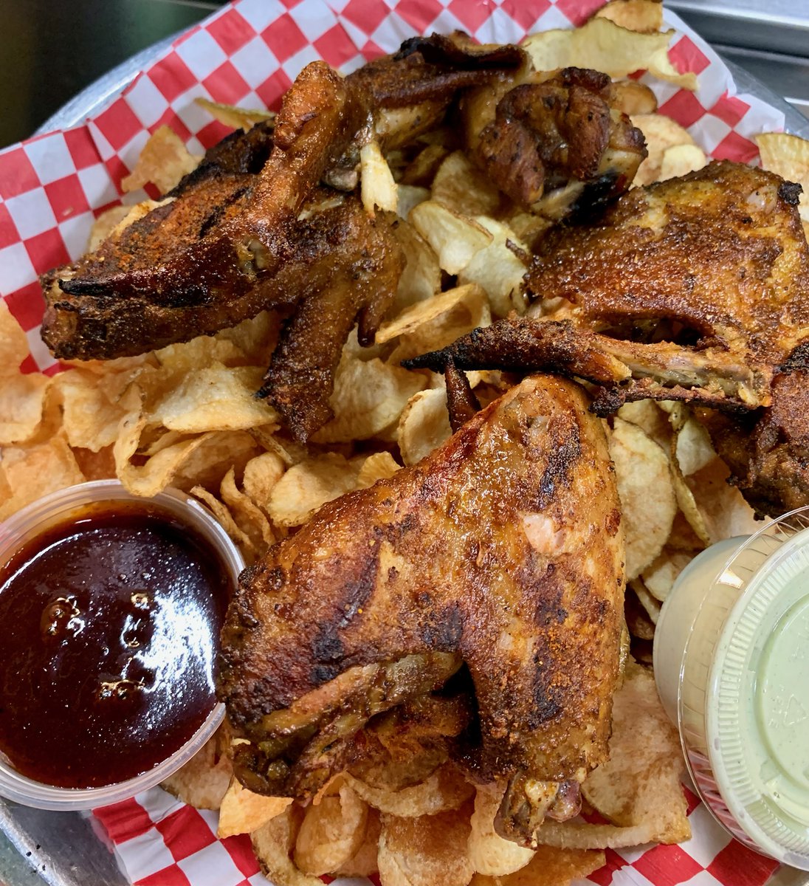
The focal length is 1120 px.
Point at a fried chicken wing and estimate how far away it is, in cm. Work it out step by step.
Position in the image: (446, 610)
Opposite edges: (238, 758), (613, 489)
Apparent size = sqrt((613 - 238)^2 + (758 - 489)^2) = 462 px
Actual size: about 9.3 cm
Depth = focal length * actual size / apparent size = 1120 * 9.3 / 462 = 22.5 cm
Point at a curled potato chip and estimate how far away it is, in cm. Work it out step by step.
Position in the image: (607, 50)
Opposite edges: (524, 41), (695, 75)
Apparent size = sqrt((695 - 524)^2 + (75 - 41)^2) = 174 px
Actual size: about 4.6 cm
Depth = focal length * actual size / apparent size = 1120 * 4.6 / 174 = 29.6 cm
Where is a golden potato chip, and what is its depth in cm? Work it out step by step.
Position in the image: (641, 765)
Opposite edges: (631, 660), (646, 841)
Apparent size = sqrt((646 - 631)^2 + (841 - 660)^2) = 182 px
Actual size: about 4.4 cm
Depth = focal length * actual size / apparent size = 1120 * 4.4 / 182 = 27.1 cm
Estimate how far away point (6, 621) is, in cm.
26.9
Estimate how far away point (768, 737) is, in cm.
24.4
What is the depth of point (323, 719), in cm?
21.9
